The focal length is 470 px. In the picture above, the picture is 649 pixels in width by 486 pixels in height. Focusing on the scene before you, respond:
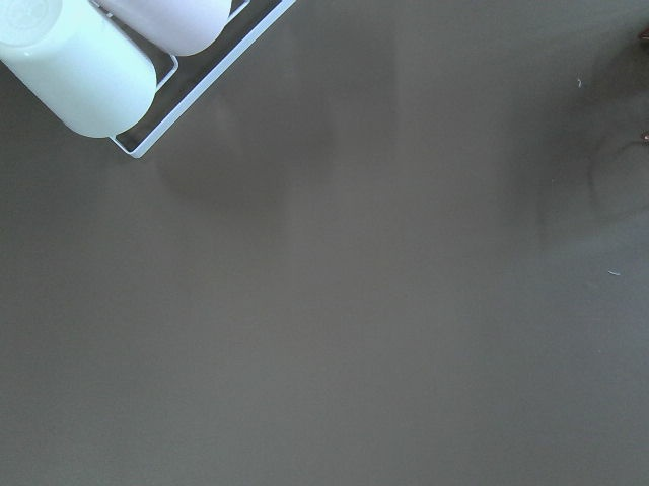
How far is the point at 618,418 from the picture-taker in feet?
1.223

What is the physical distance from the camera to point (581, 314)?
1.250 feet

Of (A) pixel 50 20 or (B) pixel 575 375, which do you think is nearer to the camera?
(A) pixel 50 20

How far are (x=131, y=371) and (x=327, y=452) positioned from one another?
6.84 inches

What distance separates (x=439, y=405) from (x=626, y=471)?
0.506 ft

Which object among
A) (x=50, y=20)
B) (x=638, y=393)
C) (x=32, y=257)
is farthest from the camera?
(x=32, y=257)

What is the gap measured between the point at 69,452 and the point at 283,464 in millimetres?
177

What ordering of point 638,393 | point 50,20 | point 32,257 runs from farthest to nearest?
point 32,257, point 638,393, point 50,20

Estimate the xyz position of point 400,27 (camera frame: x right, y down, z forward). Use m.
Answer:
(0.065, -0.189, 0.407)

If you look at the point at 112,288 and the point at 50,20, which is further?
the point at 112,288

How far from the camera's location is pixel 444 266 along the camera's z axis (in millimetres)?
388

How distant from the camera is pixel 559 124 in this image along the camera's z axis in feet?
1.297

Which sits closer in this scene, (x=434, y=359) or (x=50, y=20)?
(x=50, y=20)

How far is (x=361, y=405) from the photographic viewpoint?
381 mm

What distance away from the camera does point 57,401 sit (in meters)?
0.390

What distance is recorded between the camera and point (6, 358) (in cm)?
39.5

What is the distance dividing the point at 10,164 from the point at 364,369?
0.352 metres

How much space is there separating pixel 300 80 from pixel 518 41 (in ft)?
0.622

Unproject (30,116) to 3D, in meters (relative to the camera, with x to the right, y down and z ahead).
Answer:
(-0.258, -0.113, 0.413)

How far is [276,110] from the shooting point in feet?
1.329

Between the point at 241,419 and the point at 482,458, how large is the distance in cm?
19.4

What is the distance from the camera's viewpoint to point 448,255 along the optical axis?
38.9cm

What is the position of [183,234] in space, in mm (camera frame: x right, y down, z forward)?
(-120, -10, 398)
